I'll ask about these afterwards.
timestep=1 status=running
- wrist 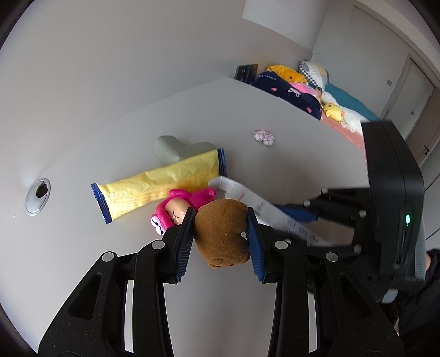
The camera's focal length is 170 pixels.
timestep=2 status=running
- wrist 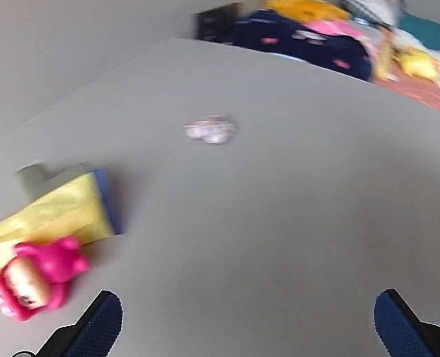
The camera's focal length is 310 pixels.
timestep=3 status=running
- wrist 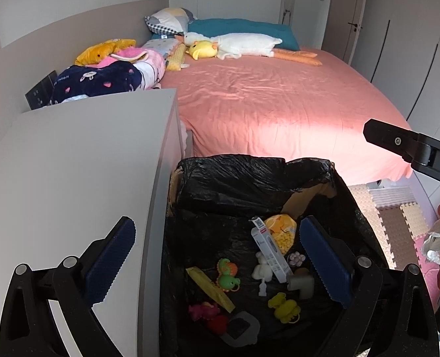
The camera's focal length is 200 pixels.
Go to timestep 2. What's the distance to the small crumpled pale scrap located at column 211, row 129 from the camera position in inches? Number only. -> 11
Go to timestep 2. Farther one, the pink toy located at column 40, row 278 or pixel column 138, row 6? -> pixel column 138, row 6
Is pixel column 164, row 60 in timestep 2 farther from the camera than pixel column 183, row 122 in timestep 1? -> Yep
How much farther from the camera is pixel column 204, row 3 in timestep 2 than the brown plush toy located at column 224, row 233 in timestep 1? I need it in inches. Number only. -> 18
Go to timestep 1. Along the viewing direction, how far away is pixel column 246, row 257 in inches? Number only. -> 4
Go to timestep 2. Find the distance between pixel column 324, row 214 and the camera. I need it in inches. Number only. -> 9
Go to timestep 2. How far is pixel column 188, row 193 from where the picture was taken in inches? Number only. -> 9
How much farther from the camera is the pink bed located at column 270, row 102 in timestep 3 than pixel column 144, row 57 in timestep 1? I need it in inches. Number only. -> 26
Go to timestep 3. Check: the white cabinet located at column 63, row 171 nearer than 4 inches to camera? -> Nope
